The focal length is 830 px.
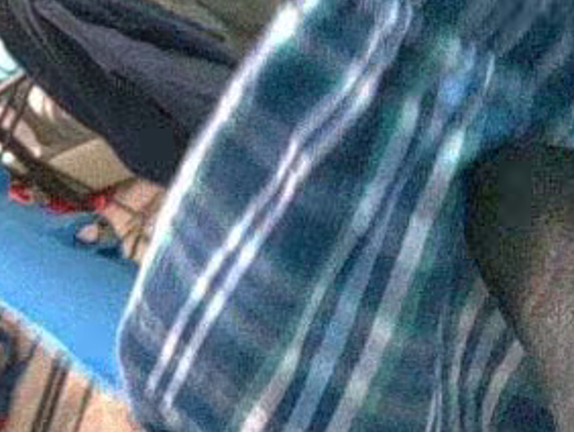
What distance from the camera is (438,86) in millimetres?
97

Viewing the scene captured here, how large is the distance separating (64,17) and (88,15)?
0.023 metres

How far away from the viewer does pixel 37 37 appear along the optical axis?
592 millimetres

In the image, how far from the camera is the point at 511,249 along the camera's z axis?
95 mm

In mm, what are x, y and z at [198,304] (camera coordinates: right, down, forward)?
(-12, 12, 110)

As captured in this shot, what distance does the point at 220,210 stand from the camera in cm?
10.3

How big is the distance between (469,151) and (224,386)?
0.045m

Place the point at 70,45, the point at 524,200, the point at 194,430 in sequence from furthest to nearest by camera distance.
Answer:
the point at 70,45 > the point at 194,430 > the point at 524,200

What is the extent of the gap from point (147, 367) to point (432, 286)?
0.136 feet

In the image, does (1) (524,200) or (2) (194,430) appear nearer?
(1) (524,200)

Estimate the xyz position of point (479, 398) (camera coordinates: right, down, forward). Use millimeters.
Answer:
(24, 23, 113)

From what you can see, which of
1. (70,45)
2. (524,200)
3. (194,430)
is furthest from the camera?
(70,45)

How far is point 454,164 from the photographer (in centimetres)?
10.1

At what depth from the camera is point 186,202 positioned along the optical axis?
106mm

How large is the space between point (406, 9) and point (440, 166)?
20 millimetres

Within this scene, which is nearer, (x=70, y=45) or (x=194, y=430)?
(x=194, y=430)

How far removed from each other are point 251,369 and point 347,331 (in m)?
0.014

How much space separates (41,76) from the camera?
2.062 feet

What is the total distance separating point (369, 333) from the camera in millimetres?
108

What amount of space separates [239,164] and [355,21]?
0.071ft

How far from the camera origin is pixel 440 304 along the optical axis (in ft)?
0.349

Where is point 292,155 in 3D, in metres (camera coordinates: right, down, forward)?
(0.000, -0.007, 0.096)
